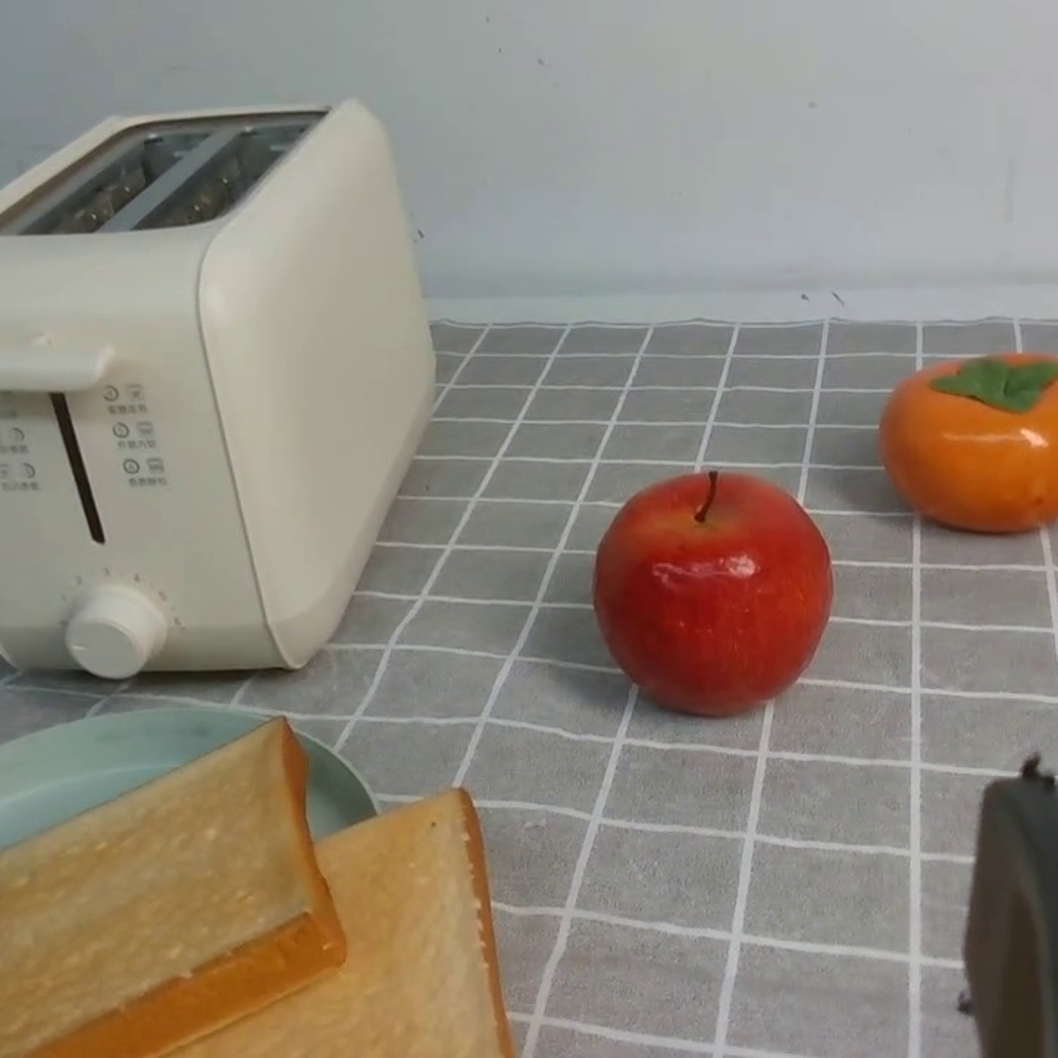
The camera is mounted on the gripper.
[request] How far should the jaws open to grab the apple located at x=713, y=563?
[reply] Roughly 7.8cm.
